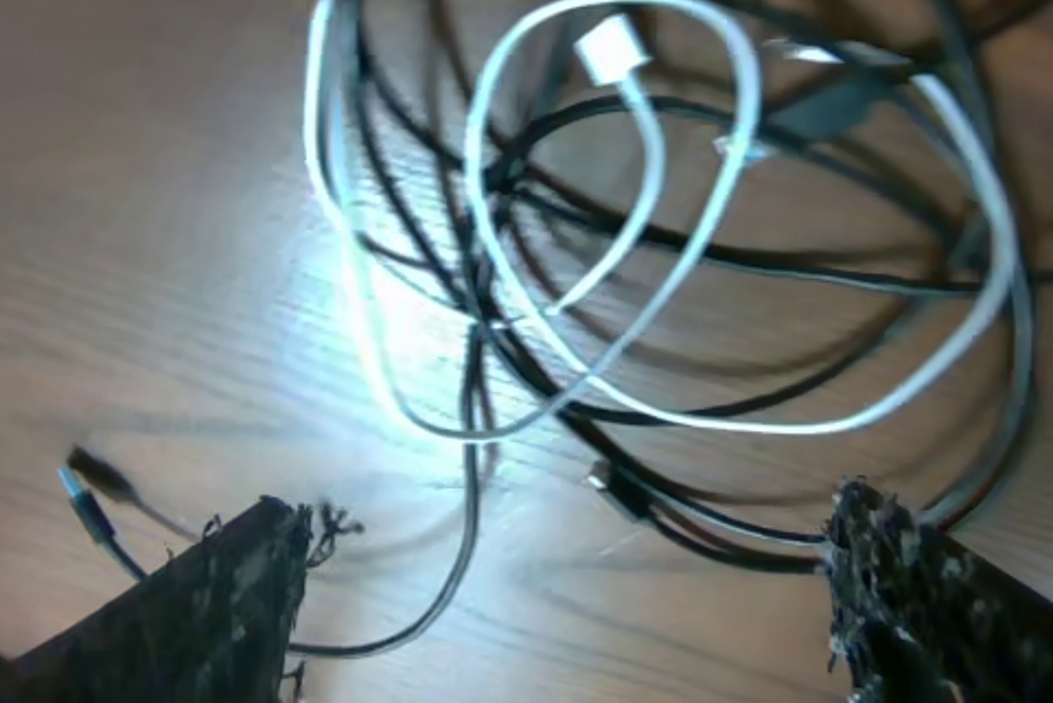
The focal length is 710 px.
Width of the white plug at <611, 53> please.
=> 1.6 cm
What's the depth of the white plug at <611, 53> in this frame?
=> 19.9 cm
